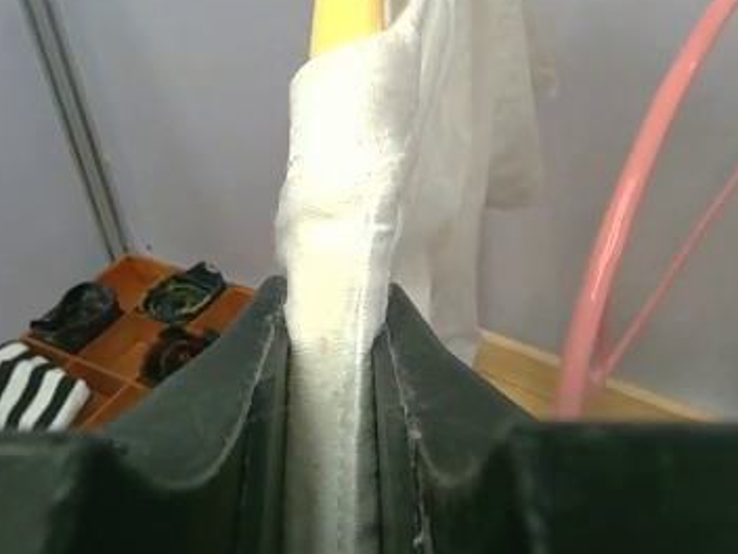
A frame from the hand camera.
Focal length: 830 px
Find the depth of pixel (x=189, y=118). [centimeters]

Approximately 92.5 cm.

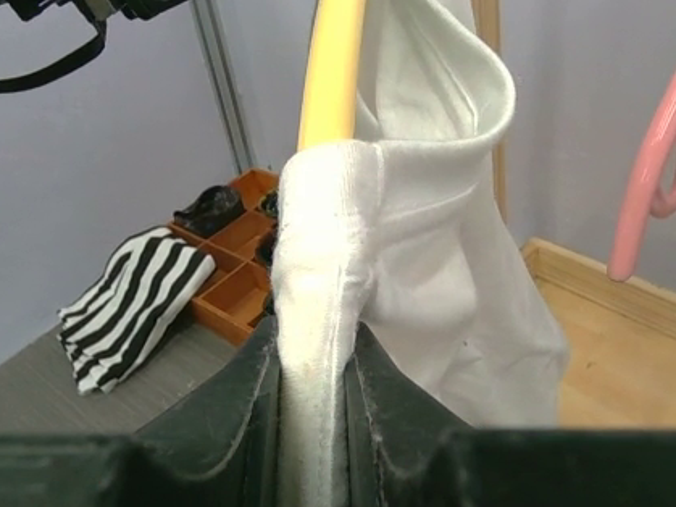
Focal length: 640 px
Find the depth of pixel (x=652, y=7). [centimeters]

Approximately 57.2 cm.

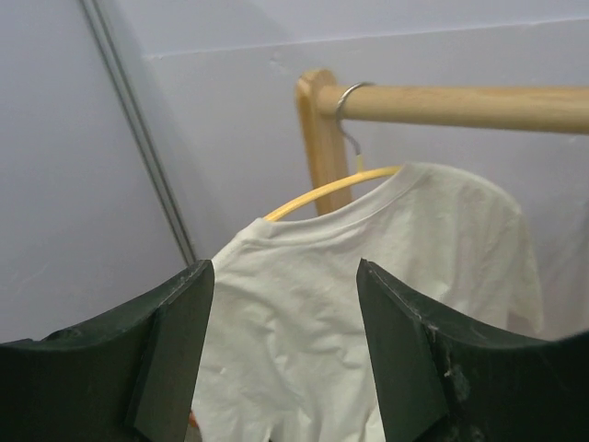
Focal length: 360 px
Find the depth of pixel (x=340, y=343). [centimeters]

Approximately 40.7 cm.

